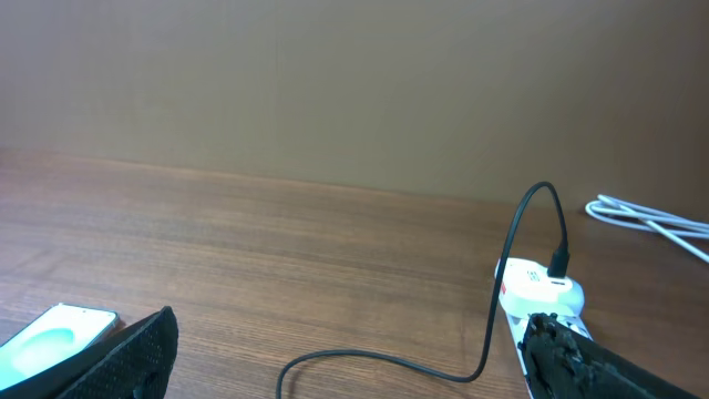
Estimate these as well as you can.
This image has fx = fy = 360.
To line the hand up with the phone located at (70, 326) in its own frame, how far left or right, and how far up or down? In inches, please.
9.8in to the left and 6.4in down.
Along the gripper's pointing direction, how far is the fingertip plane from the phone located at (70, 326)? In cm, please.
16.6cm.
